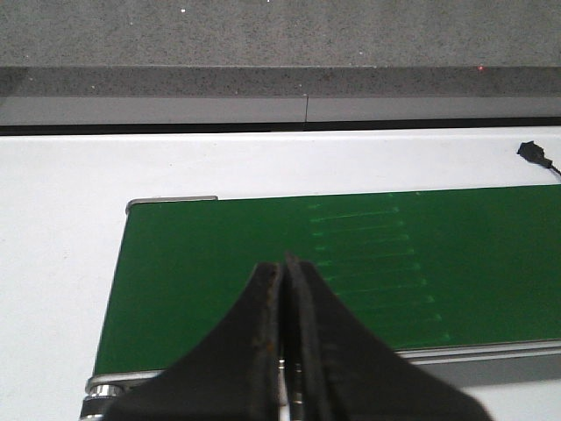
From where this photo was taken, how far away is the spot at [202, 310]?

Depth: 30.8 centimeters.

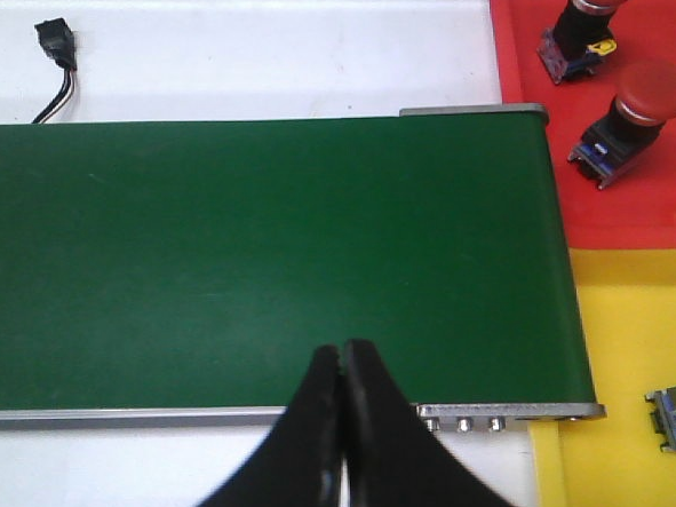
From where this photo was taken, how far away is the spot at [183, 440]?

Depth: 30.8 centimeters.

